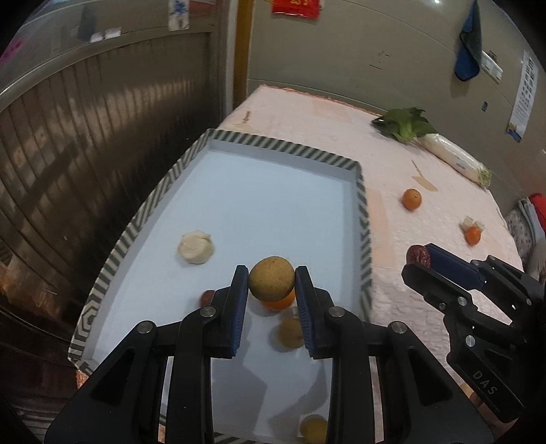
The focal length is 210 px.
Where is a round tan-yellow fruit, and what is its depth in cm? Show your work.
Pixel: (272, 276)
Edges: (271, 256), (271, 301)
Size in the image = 301 - 256 = 45 px
Actual size ~ 2.6 cm
Distance from the camera = focal length * actual size / size in the image = 210 * 2.6 / 45 = 12.1 cm
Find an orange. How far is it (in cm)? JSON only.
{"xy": [281, 306], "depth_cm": 15.8}
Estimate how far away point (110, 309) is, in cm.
14.4
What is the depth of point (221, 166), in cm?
27.9
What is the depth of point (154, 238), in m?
0.20
